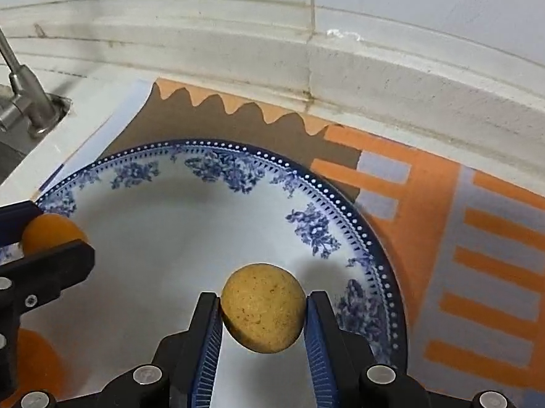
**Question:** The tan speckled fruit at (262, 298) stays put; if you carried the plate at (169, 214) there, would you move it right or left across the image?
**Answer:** right

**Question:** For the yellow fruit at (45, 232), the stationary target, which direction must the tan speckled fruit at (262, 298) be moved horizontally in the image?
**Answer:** left

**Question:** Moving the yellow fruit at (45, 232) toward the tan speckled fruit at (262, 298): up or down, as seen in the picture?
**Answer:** down

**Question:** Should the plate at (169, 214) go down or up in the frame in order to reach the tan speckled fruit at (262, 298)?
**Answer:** down

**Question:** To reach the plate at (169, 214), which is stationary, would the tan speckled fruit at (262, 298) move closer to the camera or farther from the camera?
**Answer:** farther

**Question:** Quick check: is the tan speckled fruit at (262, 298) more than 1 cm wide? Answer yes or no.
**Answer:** yes

